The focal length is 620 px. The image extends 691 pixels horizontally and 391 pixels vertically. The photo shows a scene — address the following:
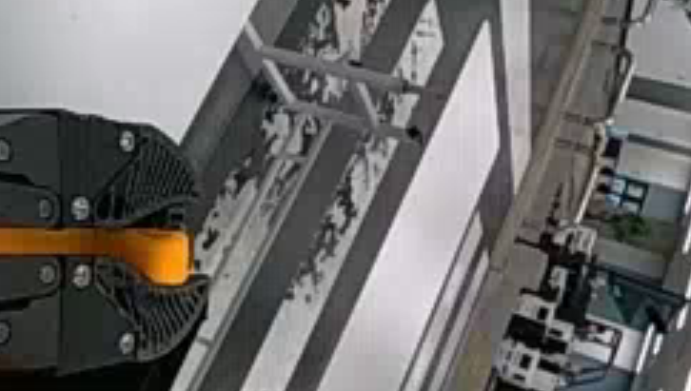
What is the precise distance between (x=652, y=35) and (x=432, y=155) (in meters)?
9.080

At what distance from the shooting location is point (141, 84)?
56.3cm

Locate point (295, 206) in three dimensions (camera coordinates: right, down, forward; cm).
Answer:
(-18.7, 4.7, 243.1)

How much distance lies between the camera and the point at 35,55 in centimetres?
46.8

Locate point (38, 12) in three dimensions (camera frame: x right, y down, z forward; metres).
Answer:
(-0.213, -0.127, 0.462)

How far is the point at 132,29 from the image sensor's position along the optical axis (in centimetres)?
54.0

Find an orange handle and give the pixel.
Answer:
(158,258)

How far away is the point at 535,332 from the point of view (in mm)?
8841

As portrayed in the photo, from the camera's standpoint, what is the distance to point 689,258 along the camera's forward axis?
8.991 meters

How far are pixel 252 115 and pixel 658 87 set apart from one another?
30.115 ft

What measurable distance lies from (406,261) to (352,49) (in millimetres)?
1277

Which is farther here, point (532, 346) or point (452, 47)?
point (532, 346)

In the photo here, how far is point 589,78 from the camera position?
768.7 centimetres

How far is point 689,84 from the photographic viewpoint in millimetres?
9273

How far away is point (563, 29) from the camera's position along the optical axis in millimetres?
6286

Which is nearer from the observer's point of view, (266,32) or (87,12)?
(87,12)

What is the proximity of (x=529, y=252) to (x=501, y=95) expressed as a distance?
2432 mm

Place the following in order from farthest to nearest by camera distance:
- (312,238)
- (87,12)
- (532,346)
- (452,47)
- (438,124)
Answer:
(532,346)
(452,47)
(312,238)
(438,124)
(87,12)
